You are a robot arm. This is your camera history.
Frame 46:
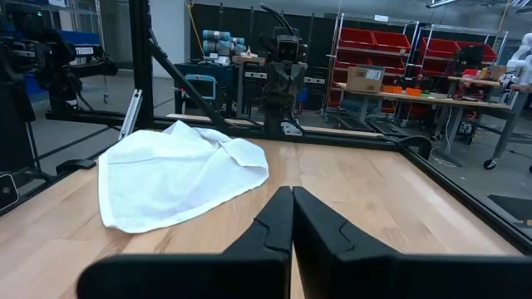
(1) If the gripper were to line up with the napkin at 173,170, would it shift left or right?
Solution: left
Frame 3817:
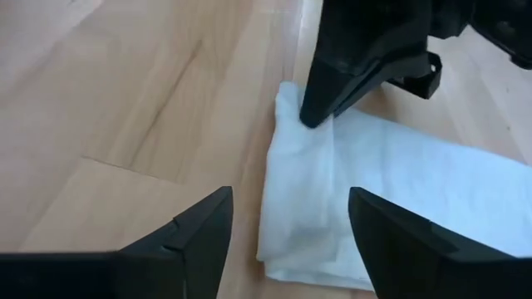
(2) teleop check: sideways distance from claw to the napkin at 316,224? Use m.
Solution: right: 0.015
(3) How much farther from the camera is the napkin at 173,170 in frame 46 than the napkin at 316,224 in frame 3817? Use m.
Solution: 0.331
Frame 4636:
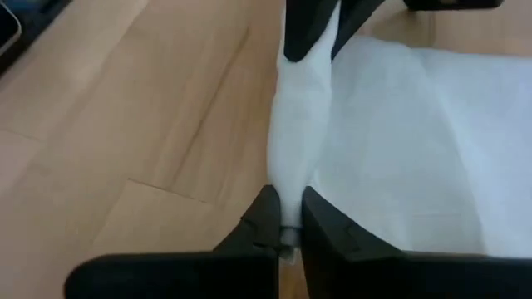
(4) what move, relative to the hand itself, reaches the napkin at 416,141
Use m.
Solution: right: 0.065, up: 0.012, forward: 0.033
